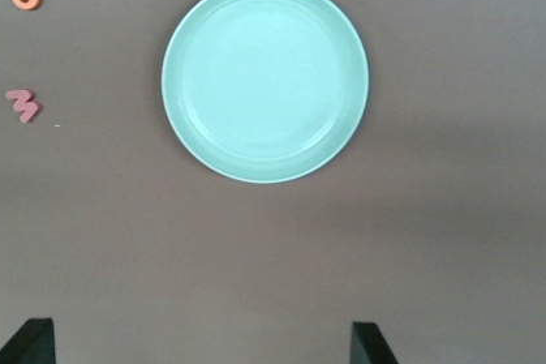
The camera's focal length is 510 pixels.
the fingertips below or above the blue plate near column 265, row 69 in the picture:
Below
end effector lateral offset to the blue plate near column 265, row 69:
3.9 cm right
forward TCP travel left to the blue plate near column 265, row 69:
35.1 cm
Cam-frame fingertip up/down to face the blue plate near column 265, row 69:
Up
